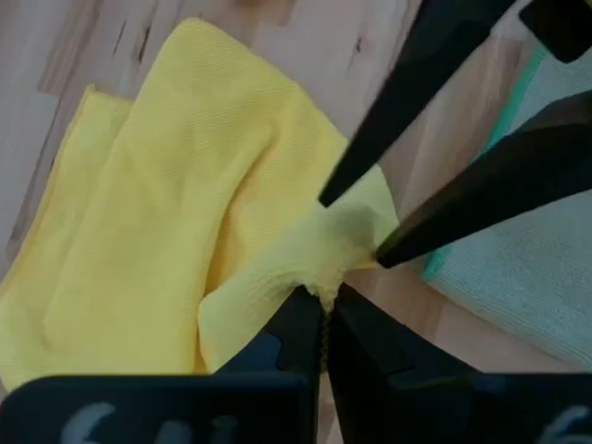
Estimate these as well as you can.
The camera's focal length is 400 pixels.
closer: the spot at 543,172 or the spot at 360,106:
The spot at 543,172
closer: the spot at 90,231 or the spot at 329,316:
The spot at 329,316
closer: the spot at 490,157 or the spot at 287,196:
The spot at 490,157
